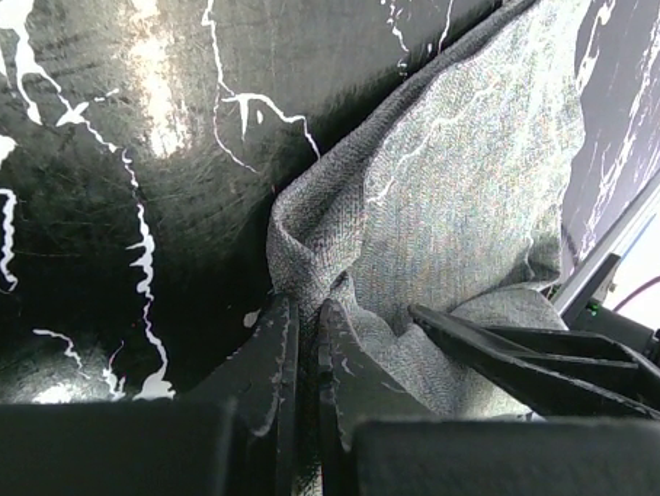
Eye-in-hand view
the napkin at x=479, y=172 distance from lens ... 226mm
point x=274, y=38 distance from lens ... 118mm
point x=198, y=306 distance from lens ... 134mm
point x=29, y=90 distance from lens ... 85mm
